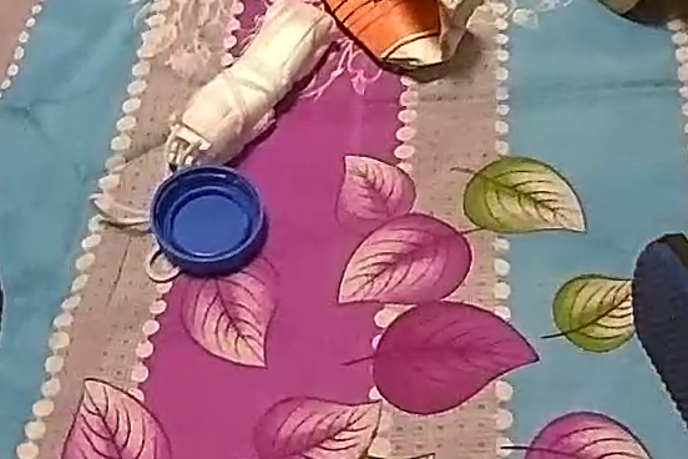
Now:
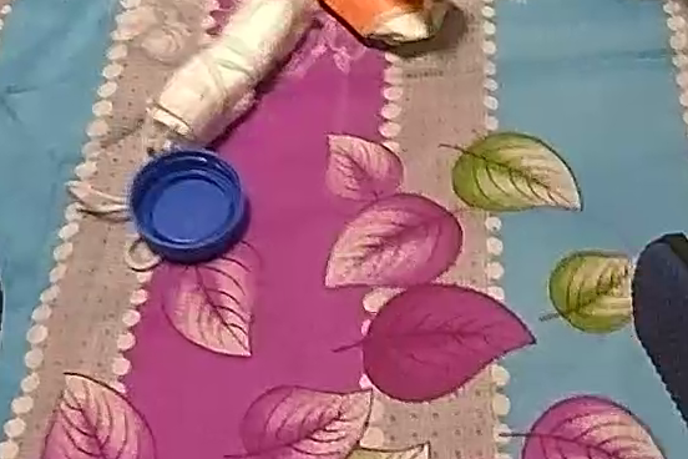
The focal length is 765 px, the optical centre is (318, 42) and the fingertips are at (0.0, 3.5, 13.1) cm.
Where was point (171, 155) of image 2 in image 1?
[192, 171]
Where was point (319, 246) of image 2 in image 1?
[333, 263]
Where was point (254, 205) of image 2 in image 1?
[271, 222]
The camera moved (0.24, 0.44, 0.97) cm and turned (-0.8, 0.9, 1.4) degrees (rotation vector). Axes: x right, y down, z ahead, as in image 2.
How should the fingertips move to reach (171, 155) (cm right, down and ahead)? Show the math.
In image 1: (192, 171)
Lens distortion: small
Without the rotation = (192, 171) rotated by (0.8, -0.9, -1.4) degrees = (183, 164)
Shift in x = 183 - 171 = 12 px
Pixels from centre = 183 - 318 = -135 px
Depth = (focal length * move right - pixels from centre * move ahead) / shift = (765 * 0.24 - (-135) * 0.97) / 12 = (183.6 - (-130.95)) / 12 = 314.55 / 12 = 26.2 cm
Right of the camera: about -5.2 cm
Down from the camera: about 3.9 cm
Offset = (right, down, depth) - fingertips = (-5.2, 3.9, 26.2) - (0.0, 3.5, 13.1) = (-5.2, 0.4, 13.1) cm
Would closing now pinch that exact spot? no
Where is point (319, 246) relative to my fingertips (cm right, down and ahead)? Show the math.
In image 1: (333, 263)
Lens distortion: small
Without the rotation = (333, 263) rotated by (0.8, -0.9, -1.4) degrees = (326, 251)
Shift in x = 326 - 319 = 7 px, too small to triangulate
Estimated depth: about 24.0 cm
Right of the camera: about 0.0 cm
Down from the camera: about 6.6 cm
Offset = (right, down, depth) - fingertips = (0.0, 6.6, 24.0) - (0.0, 3.5, 13.1) = (0.0, 3.1, 10.9) cm
Would closing now pinch that exact spot? no
